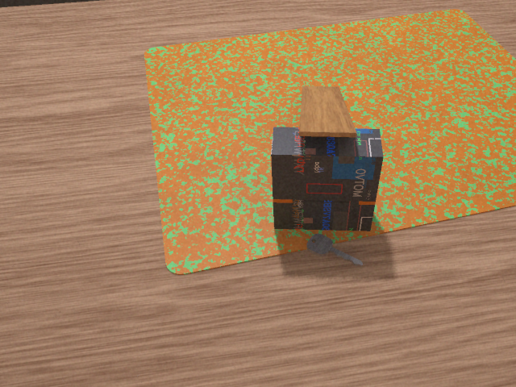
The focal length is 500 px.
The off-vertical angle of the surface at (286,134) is 90 degrees.
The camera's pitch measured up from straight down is 44 degrees.
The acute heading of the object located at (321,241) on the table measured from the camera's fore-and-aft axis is 52 degrees.
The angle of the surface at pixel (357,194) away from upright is 0 degrees.
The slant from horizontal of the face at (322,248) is 1 degree.
